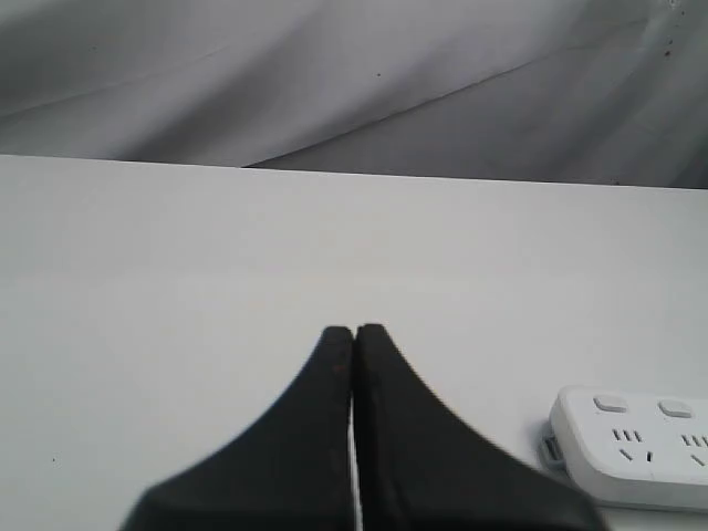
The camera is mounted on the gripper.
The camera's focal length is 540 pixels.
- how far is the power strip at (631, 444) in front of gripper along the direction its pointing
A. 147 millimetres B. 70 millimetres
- A.
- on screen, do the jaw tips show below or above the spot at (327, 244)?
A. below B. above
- A.
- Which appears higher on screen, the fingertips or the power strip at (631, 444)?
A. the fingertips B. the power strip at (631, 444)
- A.
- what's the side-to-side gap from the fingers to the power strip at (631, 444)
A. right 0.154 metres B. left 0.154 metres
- A.
